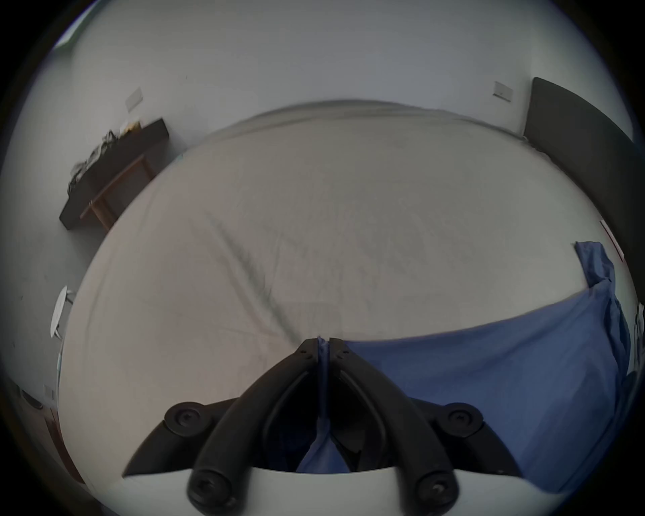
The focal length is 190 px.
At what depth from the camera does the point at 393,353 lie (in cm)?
11.5

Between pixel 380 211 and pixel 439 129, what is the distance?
1.482ft

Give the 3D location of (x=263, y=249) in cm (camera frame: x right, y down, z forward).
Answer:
(-6.1, -1.0, 19.0)

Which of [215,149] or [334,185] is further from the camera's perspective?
[215,149]

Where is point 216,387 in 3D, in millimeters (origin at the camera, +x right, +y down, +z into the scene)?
(-84, 102, 113)

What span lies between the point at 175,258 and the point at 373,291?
0.803ft

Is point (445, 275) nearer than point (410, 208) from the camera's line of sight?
Yes

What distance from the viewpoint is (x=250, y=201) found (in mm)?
247

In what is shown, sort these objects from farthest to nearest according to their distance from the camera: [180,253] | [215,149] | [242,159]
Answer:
1. [215,149]
2. [242,159]
3. [180,253]

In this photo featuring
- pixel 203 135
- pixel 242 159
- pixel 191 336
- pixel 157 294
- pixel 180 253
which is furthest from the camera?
pixel 203 135

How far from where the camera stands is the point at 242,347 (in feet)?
0.435

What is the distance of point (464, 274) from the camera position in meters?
0.143

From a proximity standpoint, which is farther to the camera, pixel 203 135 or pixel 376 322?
pixel 203 135

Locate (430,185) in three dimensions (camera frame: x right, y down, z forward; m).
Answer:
(0.149, -0.102, 0.226)

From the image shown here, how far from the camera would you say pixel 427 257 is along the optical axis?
0.160 meters

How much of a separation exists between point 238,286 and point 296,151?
29.5 centimetres

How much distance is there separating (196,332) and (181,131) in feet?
4.131

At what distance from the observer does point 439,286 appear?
0.142 meters

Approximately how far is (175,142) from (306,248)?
1306 millimetres

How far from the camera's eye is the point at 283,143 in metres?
0.379

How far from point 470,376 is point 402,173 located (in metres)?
0.262

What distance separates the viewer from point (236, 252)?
0.634 ft

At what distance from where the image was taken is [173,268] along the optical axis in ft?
0.638
